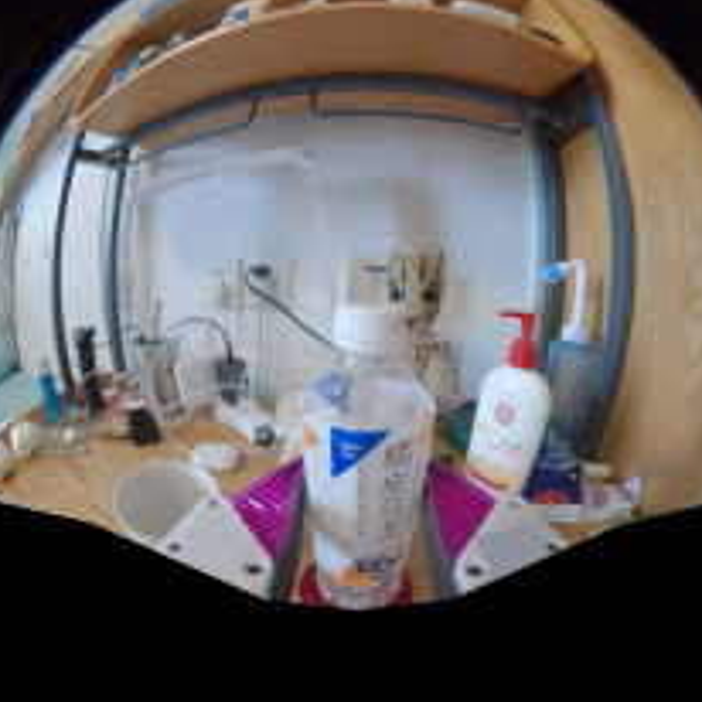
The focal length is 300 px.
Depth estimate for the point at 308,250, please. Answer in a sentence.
Seen from the camera, the point at 308,250 lies at a depth of 449 mm.
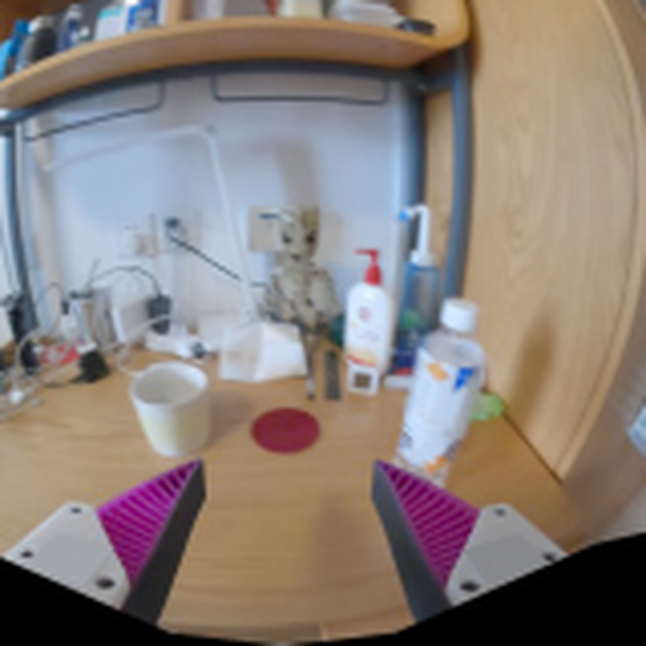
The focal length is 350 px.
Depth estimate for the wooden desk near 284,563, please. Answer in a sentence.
Seen from the camera, the wooden desk near 284,563 lies at a depth of 259 mm.
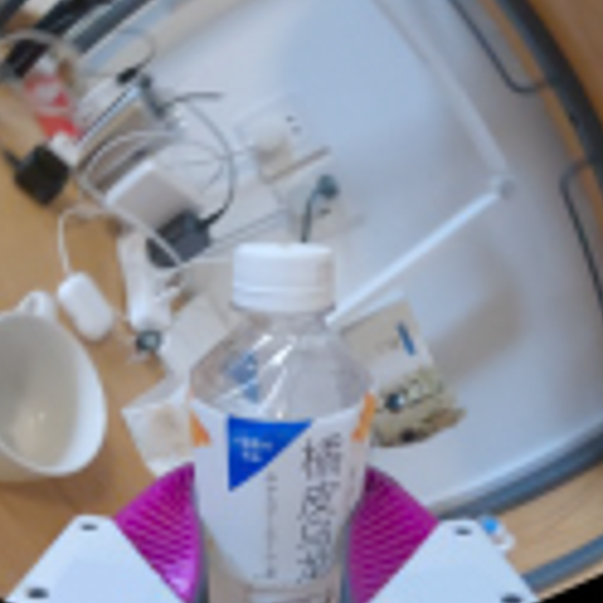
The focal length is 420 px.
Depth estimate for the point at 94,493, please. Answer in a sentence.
Seen from the camera, the point at 94,493 lies at a depth of 266 mm.
